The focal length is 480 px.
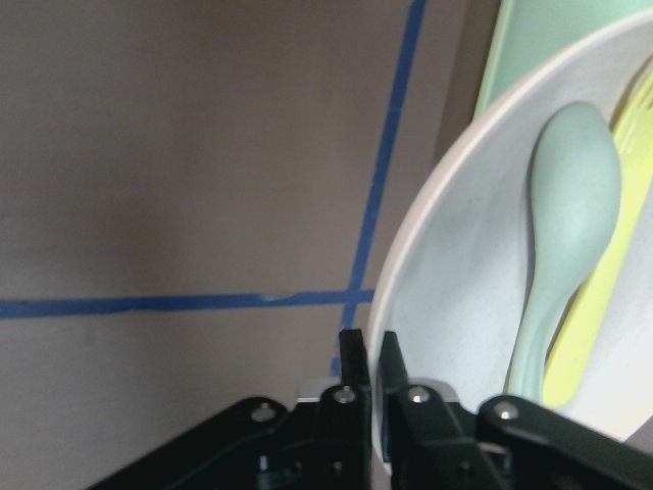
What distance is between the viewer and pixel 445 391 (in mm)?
116

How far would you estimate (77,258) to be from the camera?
9.71 inches

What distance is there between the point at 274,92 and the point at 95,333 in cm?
16.5

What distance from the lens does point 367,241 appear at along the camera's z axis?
0.31m

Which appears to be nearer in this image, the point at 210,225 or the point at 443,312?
the point at 443,312

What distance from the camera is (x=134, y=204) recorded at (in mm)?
247

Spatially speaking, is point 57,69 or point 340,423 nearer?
point 340,423

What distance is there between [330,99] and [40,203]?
157 millimetres

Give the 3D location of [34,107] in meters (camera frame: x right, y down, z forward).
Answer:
(-0.136, -0.061, 0.216)

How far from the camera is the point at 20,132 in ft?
0.71

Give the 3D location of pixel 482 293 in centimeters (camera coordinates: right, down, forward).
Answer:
(5.8, 2.0, 18.8)

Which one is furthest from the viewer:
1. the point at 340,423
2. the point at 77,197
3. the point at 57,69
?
the point at 77,197

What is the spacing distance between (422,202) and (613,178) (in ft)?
0.28

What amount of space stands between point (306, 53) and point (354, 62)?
2.8cm

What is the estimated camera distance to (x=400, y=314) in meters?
0.17

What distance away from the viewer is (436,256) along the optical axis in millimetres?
170

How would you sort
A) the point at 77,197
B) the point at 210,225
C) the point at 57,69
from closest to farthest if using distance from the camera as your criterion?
the point at 57,69, the point at 77,197, the point at 210,225

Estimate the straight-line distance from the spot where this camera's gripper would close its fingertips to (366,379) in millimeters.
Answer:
36

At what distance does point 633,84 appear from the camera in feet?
0.58

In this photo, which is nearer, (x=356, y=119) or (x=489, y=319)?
(x=489, y=319)

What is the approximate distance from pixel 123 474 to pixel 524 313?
0.538 feet

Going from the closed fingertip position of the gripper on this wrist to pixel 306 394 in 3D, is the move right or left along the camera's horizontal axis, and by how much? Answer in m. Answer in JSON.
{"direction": "left", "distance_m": 0.018}

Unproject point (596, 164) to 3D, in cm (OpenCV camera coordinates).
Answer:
(9.6, -2.9, 17.6)

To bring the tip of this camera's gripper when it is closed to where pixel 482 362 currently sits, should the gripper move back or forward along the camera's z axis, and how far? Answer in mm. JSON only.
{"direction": "forward", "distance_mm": 44}

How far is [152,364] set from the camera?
285 millimetres

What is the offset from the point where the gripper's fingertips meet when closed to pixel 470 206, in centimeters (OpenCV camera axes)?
(3.6, -5.1, 0.9)

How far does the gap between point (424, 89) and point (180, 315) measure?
0.649ft
